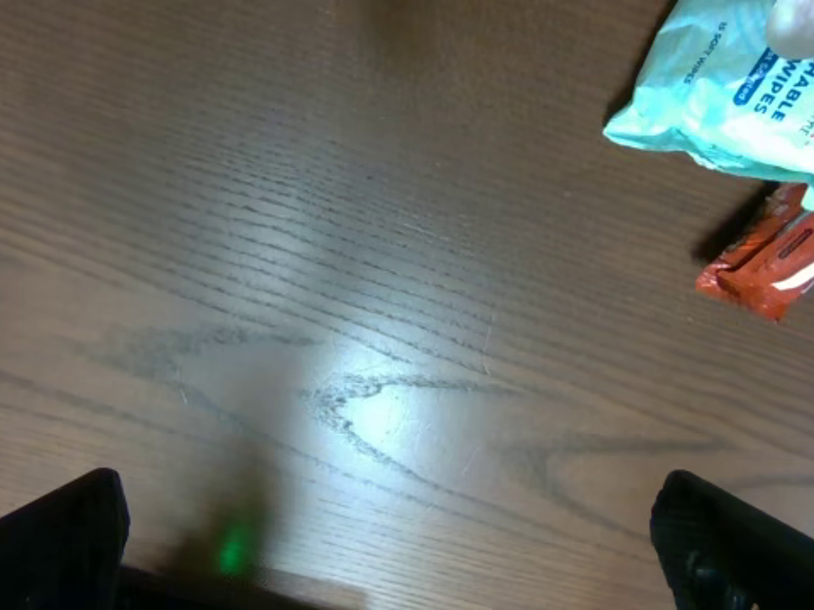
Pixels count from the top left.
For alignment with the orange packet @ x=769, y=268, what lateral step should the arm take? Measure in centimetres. right: 15.7 centimetres
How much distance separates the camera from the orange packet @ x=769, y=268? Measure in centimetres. 22.4 centimetres
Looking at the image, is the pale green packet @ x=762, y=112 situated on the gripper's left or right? right
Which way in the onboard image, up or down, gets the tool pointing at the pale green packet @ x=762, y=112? up
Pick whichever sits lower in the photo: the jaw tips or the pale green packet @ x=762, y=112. the jaw tips
